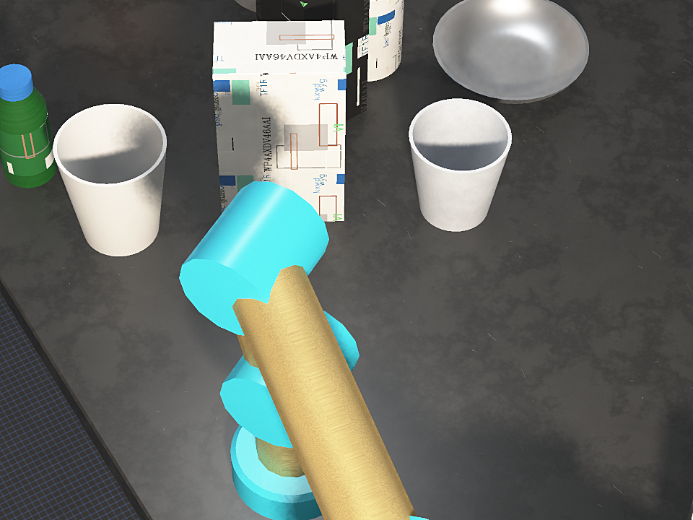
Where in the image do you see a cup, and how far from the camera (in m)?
(114, 159), 1.451 m

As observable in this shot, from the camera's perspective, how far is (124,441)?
4.366 ft

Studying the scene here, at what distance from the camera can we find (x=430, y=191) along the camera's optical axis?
1.430 meters

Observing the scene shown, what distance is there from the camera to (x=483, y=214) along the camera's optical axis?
4.796 ft

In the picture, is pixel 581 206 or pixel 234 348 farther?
pixel 581 206

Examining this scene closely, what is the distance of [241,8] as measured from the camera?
5.372 feet

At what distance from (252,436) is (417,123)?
0.307 meters

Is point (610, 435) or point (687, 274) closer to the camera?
point (610, 435)

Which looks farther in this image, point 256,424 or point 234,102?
point 234,102

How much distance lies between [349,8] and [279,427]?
40.8 centimetres

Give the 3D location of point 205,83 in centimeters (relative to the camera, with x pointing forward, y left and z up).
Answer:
(157.4, 12.7, 15.9)

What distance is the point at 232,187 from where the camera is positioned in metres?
1.435

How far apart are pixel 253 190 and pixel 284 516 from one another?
273 millimetres

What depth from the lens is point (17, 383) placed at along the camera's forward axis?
87.69 inches

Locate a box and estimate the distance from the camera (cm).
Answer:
(281, 109), 136.6 cm

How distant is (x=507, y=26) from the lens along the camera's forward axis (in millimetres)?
1614

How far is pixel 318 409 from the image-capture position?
106.6 cm

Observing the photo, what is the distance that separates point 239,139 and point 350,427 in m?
0.394

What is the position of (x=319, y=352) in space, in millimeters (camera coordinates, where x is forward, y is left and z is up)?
(1083, 17, -57)
